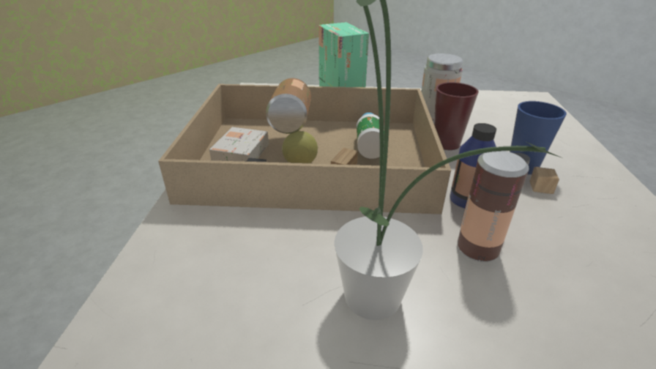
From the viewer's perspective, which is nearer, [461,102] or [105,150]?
[461,102]

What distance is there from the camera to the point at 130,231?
71.36 inches

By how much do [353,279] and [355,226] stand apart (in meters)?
0.062

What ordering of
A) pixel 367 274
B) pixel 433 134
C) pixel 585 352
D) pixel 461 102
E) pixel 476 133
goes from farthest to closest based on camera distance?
pixel 461 102 → pixel 433 134 → pixel 476 133 → pixel 585 352 → pixel 367 274

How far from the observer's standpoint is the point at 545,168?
0.624 m

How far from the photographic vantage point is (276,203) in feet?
1.903

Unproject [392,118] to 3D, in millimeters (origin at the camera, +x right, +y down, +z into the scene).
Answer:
(131, -134, 814)

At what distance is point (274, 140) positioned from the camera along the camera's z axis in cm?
75.4

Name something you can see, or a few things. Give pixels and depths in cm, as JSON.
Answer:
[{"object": "cup", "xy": [536, 128], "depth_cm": 61.2}, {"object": "can", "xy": [289, 106], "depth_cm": 62.7}, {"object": "box", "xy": [239, 145], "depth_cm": 68.0}]

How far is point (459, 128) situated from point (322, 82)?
32.0cm

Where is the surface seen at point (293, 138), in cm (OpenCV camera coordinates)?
(-5.6, -7.4, 64.1)

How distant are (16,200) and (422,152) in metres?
2.167

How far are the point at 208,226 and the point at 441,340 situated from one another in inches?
13.08

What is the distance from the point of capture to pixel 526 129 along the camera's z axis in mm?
622

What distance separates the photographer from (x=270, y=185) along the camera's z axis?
0.563 meters

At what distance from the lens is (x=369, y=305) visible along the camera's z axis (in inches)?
16.04

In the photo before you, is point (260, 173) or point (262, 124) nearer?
point (260, 173)

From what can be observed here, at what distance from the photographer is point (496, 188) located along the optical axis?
0.433 meters
